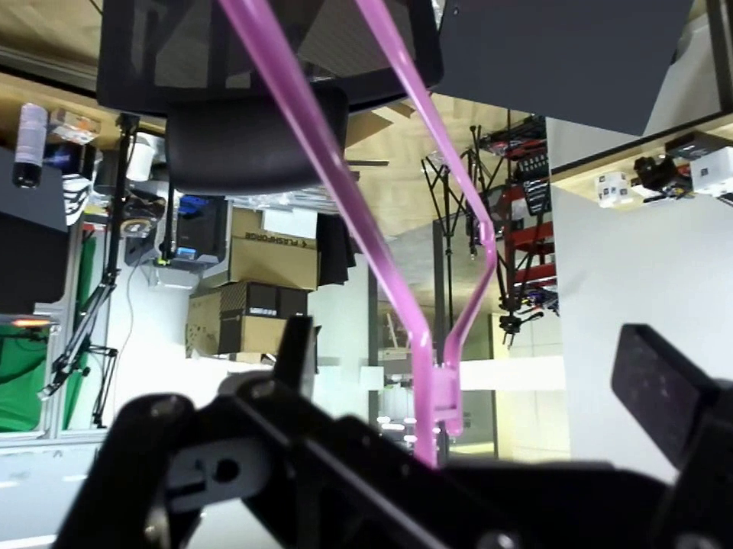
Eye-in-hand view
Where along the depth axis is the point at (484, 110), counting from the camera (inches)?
about 115.7 in
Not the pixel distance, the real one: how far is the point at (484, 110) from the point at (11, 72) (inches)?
about 89.1 in
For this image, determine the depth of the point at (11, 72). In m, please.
about 1.194 m
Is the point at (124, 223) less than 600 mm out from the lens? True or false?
false
